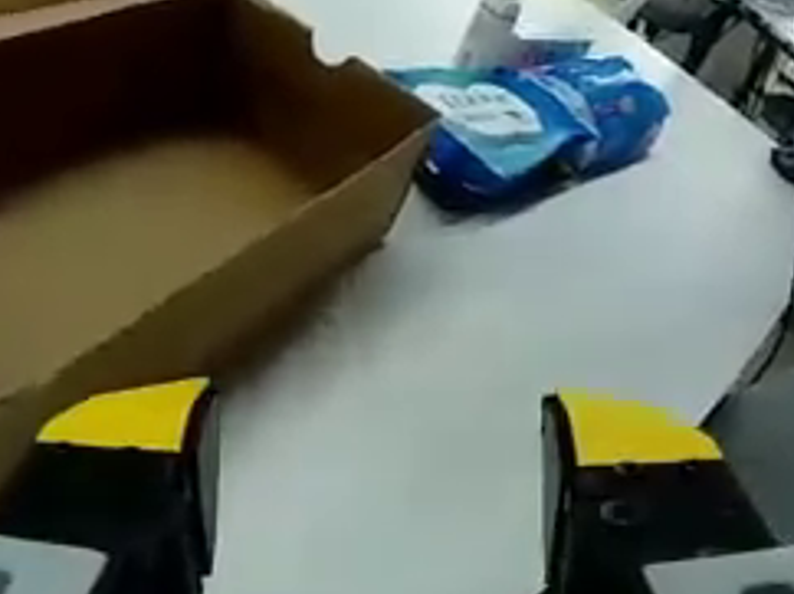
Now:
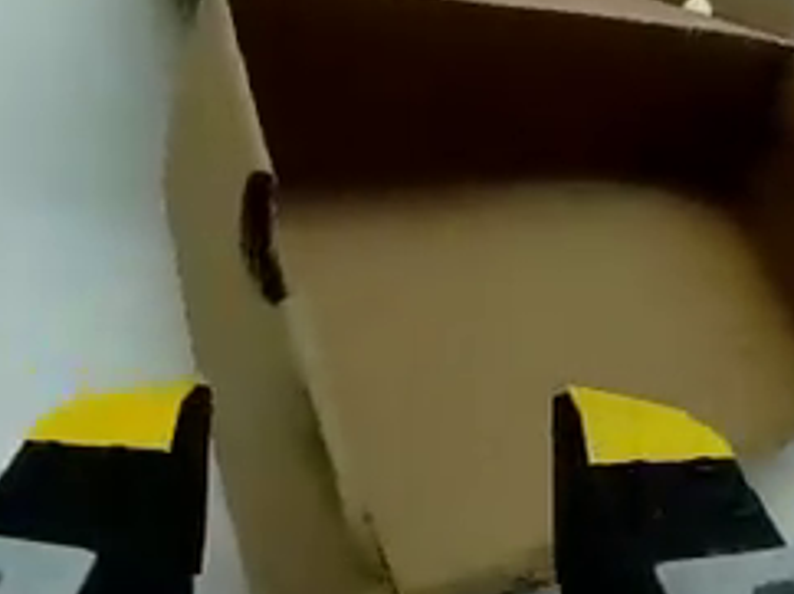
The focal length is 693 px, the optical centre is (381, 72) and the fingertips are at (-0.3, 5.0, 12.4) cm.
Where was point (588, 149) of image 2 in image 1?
[92, 130]
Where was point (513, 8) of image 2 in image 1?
out of view
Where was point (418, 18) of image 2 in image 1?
out of view
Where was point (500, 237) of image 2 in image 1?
[36, 222]
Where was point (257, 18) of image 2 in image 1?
out of view
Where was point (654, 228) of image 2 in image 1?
[169, 171]
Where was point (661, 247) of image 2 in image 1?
[178, 184]
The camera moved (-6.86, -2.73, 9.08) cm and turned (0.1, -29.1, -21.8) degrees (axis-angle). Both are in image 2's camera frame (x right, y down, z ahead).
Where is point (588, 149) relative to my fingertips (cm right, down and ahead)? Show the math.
In image 1: (92, 130)
Lens distortion: too large to triangulate
Estimated depth ≈ 30.3 cm
Right of the camera ≈ 9.4 cm
Down from the camera ≈ 3.5 cm
Offset = (right, down, depth) - fingertips = (9.4, 3.5, 30.3) - (-0.3, 5.0, 12.4) = (9.7, -1.5, 17.9) cm
Between the fingers? no
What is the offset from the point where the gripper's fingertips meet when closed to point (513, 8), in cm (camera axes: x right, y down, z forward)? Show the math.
In image 1: out of view, so can't triangulate
Estimated depth ≈ 22.6 cm
Right of the camera = (x - centre x) · depth / focal length = (513 - 381) · 22.6 / 693 = 4.3 cm
Down from the camera = (y - centre y) · depth / focal length = (8 - 72) · 22.6 / 693 = -2.1 cm
Offset = (right, down, depth) - fingertips = (4.3, -2.1, 22.6) - (-0.3, 5.0, 12.4) = (4.6, -7.1, 10.2) cm
Between the fingers? no
